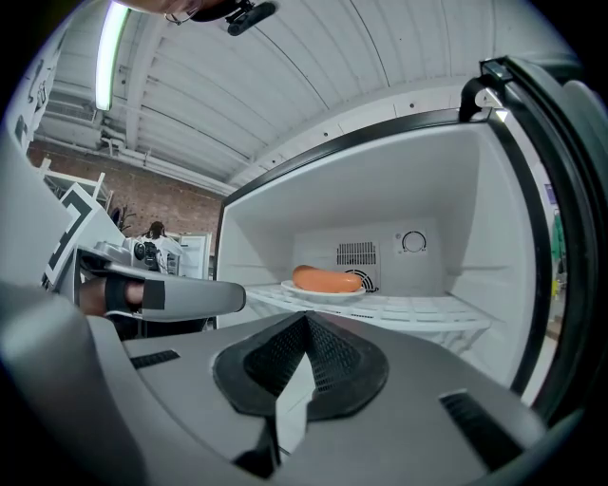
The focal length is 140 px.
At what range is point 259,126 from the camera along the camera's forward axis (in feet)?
5.00

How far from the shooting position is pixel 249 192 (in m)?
0.20

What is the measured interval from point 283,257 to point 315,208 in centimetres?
18.0

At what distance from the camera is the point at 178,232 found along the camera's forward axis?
193.7 cm

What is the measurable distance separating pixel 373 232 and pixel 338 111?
1658 mm

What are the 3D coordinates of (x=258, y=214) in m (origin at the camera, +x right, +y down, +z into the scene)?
(-0.086, -0.050, 0.253)

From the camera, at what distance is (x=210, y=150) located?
183.5cm

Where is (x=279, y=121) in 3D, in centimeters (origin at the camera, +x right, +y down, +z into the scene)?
(-32.1, -149.3, 146.1)

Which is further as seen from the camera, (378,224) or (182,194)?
(182,194)

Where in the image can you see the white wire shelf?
(408, 309)

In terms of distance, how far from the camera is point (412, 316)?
0.11 metres

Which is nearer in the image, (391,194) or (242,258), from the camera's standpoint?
(391,194)

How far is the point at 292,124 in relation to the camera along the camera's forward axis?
1.53 m

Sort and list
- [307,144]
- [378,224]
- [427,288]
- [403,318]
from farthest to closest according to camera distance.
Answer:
1. [307,144]
2. [378,224]
3. [427,288]
4. [403,318]

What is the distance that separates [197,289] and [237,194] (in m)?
0.20

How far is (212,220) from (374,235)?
9.756ft

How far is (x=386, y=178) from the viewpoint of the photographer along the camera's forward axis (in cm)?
13.6

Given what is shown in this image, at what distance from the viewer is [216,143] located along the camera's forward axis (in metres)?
1.68

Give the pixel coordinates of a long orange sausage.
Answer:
[329, 280]
